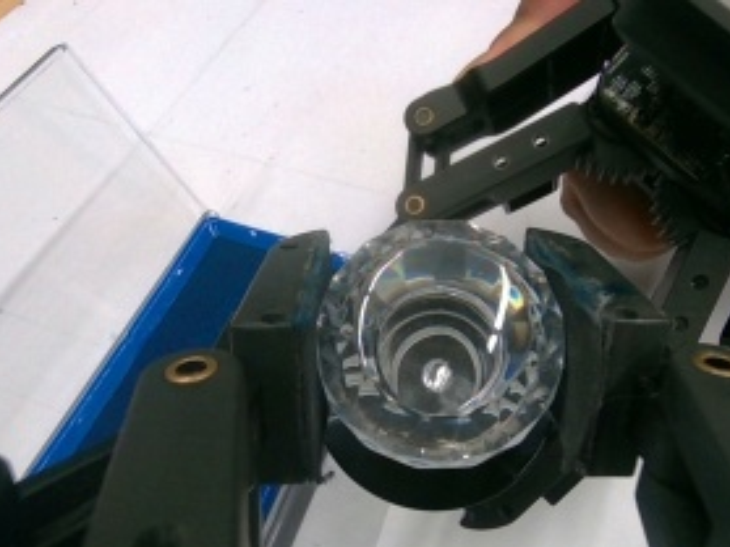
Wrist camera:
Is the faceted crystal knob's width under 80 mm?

yes

